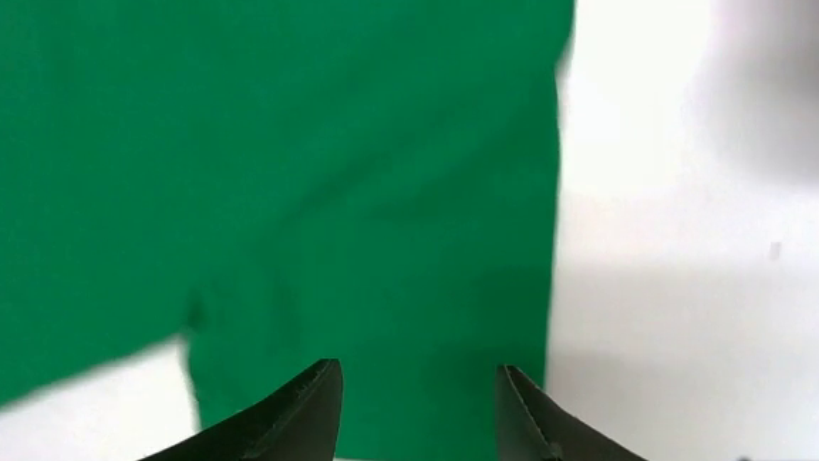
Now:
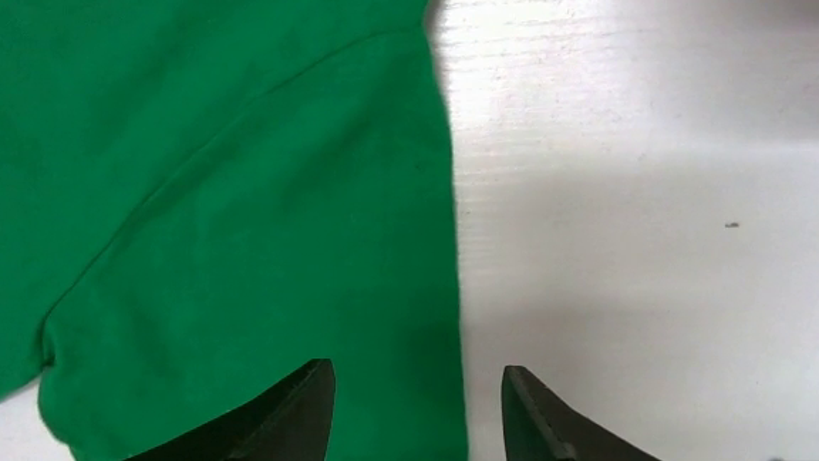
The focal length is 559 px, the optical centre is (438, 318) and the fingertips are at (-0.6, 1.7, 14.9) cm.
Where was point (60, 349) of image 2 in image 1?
[212, 310]
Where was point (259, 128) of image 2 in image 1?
[410, 144]
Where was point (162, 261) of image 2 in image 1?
[311, 243]
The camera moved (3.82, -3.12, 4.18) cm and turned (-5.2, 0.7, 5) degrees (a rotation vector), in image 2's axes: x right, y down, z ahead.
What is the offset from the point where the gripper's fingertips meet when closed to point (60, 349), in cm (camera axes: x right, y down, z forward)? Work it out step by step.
Same point in image 1: (212, 310)
Lens distortion: small
With the camera's turn undone = (212, 310) rotated by (5.2, -0.7, -5) degrees = (201, 279)
Shift in x = 201 - 60 = 141 px
Pixels from centre = 201 - 438 = -237 px
Depth = (focal length * move right - pixels from centre * move ahead) / shift = (559 * 3.82 - (-237) * 4.18) / 141 = (2135.38 - (-990.66)) / 141 = 3126.04 / 141 = 22.2 cm
Right of the camera ~ -15.2 cm
Down from the camera ~ 1.2 cm
From the fingertips = (right, down, depth) - fingertips = (-15.2, 1.2, 22.2) - (-0.6, 1.7, 14.9) = (-14.6, -0.5, 7.3) cm
Between the fingers? no
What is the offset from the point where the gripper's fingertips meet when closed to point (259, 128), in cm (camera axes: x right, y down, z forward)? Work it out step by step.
Same point in image 1: (410, 144)
Lens distortion: small
With the camera's turn undone = (410, 144) rotated by (5.2, -0.7, -5) degrees = (384, 90)
Shift in x = 384 - 259 = 125 px
Pixels from centre = 384 - 438 = -54 px
Depth = (focal length * move right - pixels from centre * move ahead) / shift = (559 * 3.82 - (-54) * 4.18) / 125 = (2135.38 - (-225.72)) / 125 = 2361.1 / 125 = 18.9 cm
Right of the camera = (x - centre x) * depth / focal length = (259 - 438) * 18.9 / 559 = -6.1 cm
Down from the camera = (y - centre y) * depth / focal length = (128 - 318) * 18.9 / 559 = -6.4 cm
From the fingertips = (right, down, depth) - fingertips = (-6.1, -6.4, 18.9) - (-0.6, 1.7, 14.9) = (-5.5, -8.1, 4.0) cm
Between the fingers? no
